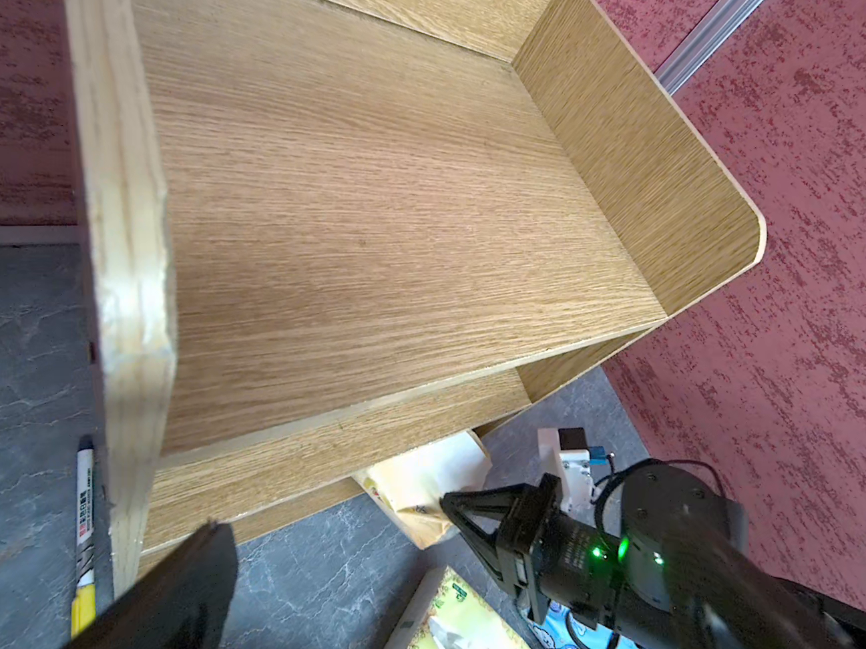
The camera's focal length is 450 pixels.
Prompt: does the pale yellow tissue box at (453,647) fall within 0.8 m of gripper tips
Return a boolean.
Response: True

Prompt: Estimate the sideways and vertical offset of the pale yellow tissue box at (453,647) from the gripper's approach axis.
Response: Right 0.002 m, down 0.339 m

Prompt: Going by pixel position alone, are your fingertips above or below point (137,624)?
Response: Above

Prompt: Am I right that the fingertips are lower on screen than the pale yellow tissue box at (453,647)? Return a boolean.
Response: False

